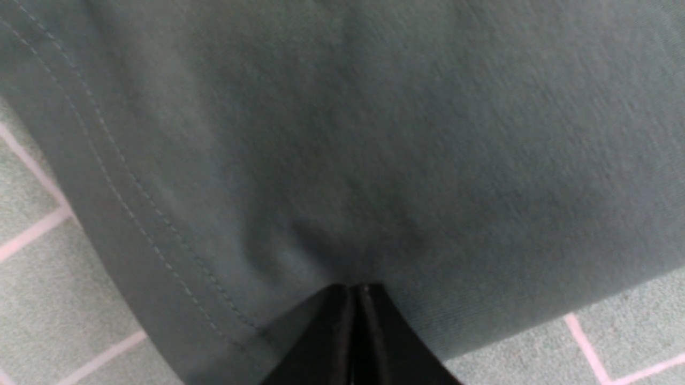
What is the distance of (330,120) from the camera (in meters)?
0.112

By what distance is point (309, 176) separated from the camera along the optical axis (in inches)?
4.54

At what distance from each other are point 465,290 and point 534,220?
0.023m

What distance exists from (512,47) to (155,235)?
0.313 ft

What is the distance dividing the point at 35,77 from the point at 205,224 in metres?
0.052

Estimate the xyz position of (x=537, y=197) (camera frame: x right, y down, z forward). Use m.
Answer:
(0.044, 0.000, 0.112)

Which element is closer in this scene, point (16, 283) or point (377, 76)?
point (377, 76)

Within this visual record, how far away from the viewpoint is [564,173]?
0.110 metres

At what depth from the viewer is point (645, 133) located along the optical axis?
0.107m

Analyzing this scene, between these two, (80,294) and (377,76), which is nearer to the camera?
(377,76)

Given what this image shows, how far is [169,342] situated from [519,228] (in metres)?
0.095

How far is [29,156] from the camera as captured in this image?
0.120m

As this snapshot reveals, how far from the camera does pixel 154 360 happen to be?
137 mm

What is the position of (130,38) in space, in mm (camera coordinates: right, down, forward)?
(-48, -36, 109)

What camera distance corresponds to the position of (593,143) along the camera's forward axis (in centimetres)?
10.8

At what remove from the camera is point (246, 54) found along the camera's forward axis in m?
0.109

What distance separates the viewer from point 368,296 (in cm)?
10.5

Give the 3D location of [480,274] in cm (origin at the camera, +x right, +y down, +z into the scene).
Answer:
(3.3, 1.8, 11.7)

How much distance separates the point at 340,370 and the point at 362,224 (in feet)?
0.147

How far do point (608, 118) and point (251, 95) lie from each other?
8.0 centimetres
